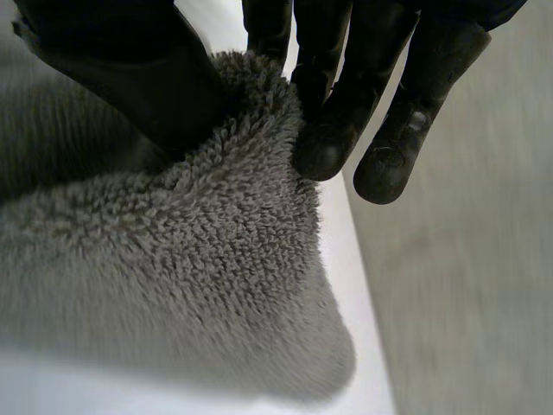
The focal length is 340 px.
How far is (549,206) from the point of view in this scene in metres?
0.502

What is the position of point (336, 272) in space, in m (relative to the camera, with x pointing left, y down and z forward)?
(-0.096, 0.103, 0.516)

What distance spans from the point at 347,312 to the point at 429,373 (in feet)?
0.577

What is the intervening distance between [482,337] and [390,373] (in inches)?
6.13

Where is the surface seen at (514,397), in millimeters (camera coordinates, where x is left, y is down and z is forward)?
(-340, 271, 476)

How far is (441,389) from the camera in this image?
522 mm

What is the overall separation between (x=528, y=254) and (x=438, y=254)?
12.3 centimetres

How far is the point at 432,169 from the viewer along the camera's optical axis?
603 mm

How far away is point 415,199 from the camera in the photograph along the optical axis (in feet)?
1.991

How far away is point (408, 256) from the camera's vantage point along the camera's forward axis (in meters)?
0.592

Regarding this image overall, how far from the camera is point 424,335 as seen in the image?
55.1 cm

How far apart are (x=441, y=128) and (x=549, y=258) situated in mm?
266

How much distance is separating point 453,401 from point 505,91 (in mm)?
507

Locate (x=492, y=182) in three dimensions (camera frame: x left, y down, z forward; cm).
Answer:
(-35.6, -3.5, 54.8)

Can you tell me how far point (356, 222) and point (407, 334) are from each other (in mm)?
212

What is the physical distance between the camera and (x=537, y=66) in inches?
21.67

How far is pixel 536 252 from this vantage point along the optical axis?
1.635 ft

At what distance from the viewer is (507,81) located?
0.570 meters
